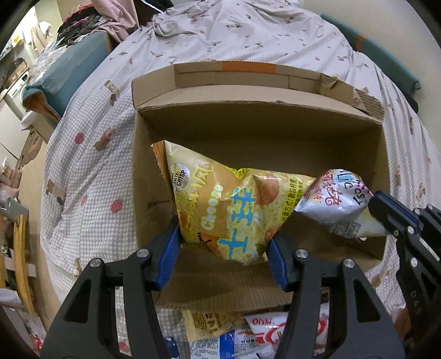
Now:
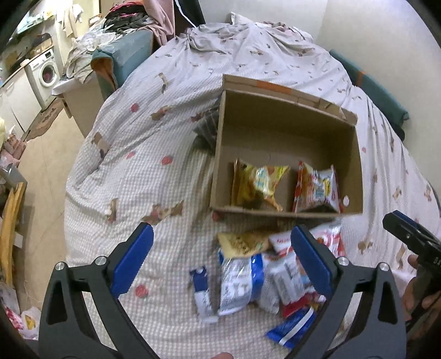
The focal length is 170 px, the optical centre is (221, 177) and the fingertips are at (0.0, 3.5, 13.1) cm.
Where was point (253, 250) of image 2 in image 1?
[222, 328]
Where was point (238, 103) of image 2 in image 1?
[172, 117]
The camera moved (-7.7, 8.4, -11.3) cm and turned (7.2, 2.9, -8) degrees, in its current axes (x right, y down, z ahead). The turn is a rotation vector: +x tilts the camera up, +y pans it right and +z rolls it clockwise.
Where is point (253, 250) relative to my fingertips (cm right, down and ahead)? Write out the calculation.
In image 1: (222, 328)
Lens distortion: too large to triangulate
Estimated depth: about 22.7 cm
Right of the camera: about 4.6 cm
Down from the camera: about 10.5 cm
From the fingertips = (right, down, depth) - fingertips = (4.6, 10.5, 22.7) - (0.0, 3.5, 13.1) = (4.6, 7.0, 9.6) cm
Is that point where the fingertips would close? no
